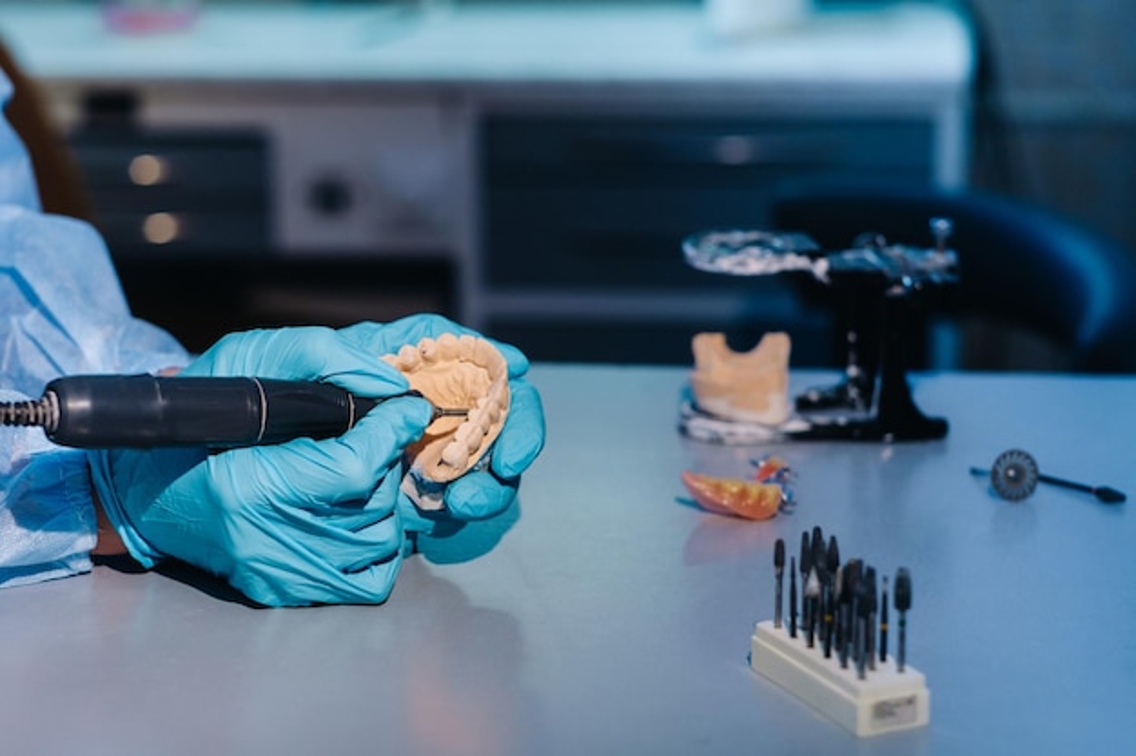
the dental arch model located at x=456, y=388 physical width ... 0.069 meters
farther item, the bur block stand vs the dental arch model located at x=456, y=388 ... The dental arch model
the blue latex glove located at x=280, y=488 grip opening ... 0.106 meters
